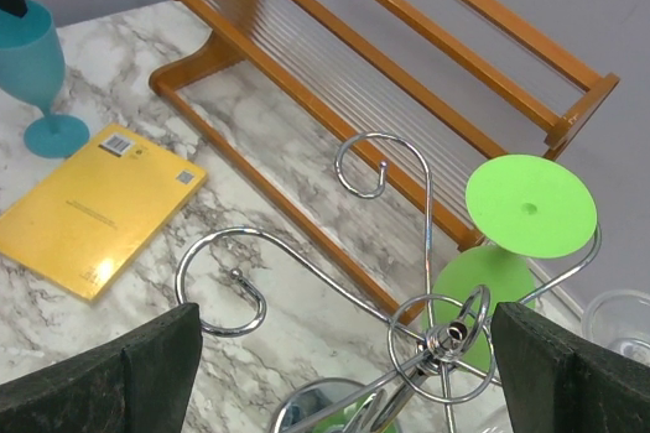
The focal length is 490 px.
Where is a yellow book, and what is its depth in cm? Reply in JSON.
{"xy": [77, 229], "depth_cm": 55.3}
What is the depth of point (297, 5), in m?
0.683
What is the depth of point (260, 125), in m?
0.714
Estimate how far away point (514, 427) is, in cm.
13.1
